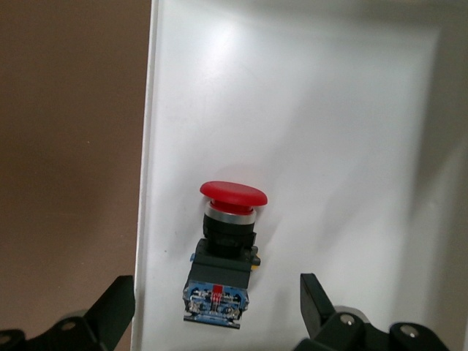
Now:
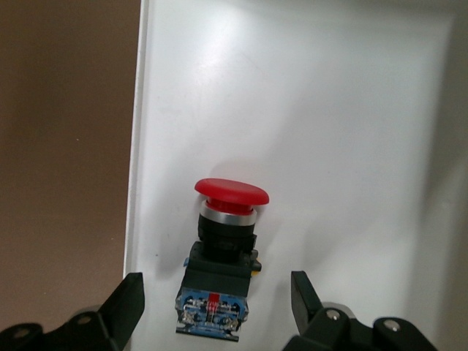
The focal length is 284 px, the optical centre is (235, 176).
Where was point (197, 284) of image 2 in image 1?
[202, 277]
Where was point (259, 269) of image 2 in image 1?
[258, 263]
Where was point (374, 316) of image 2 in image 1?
[366, 307]
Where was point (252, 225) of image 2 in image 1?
[252, 224]
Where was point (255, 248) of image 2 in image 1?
[255, 245]
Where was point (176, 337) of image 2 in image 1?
[184, 324]
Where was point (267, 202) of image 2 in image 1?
[265, 203]
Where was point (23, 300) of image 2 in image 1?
[40, 293]
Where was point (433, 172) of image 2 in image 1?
[422, 174]
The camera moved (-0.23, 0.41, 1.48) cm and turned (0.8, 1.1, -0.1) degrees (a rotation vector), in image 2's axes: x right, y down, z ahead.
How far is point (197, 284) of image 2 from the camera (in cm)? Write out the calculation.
Match in image 1: (202, 277)
Lens distortion: small
Without the rotation = (202, 277) rotated by (-0.8, -1.1, 0.1) degrees = (196, 282)
Disparity in y = 282 - 284 = -2 px, too small to triangulate
Estimated depth ~ 14.0 cm
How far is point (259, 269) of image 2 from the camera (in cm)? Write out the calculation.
Match in image 1: (258, 263)
Lens distortion: small
Without the rotation = (258, 263) rotated by (-0.8, -1.1, 0.1) degrees = (252, 267)
Disparity in x = 252 - 259 = -7 px, too small to triangulate
Estimated depth ~ 14.4 cm
